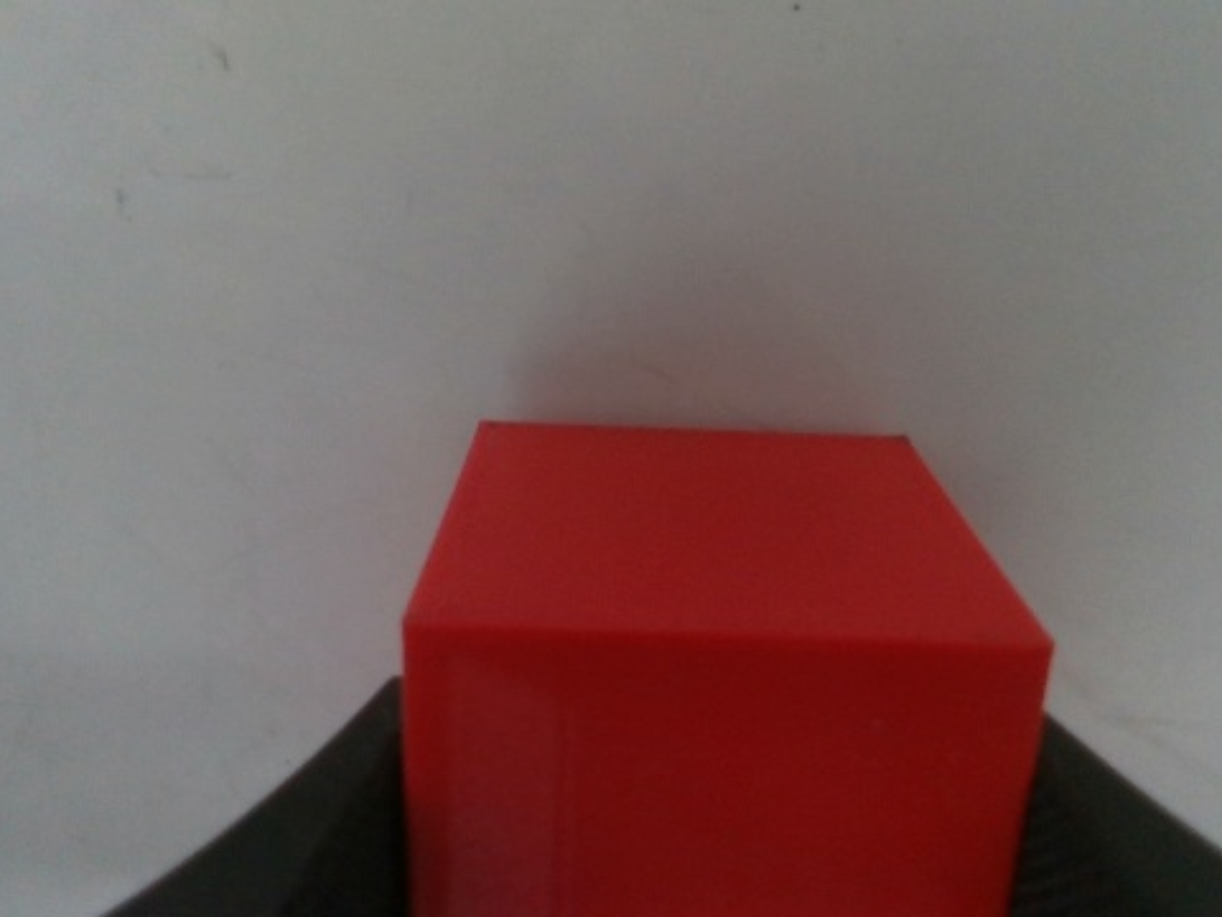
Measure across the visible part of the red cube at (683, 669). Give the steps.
Actual span ≈ 5.2 cm
Edge pixels: (406, 669), (1047, 669)
Apparent span = 1047 - 406 = 641 px
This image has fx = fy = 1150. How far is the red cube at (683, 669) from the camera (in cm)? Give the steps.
Distance from the camera = focal length * actual span / apparent span = 1150 * 5.2 / 641 = 9.3 cm
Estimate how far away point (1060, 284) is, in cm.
13.4
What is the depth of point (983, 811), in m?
0.096
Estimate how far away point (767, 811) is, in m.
0.094
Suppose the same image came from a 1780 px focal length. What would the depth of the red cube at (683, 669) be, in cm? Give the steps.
Distance from the camera = focal length * actual span / apparent span = 1780 * 5.2 / 641 = 14.4 cm
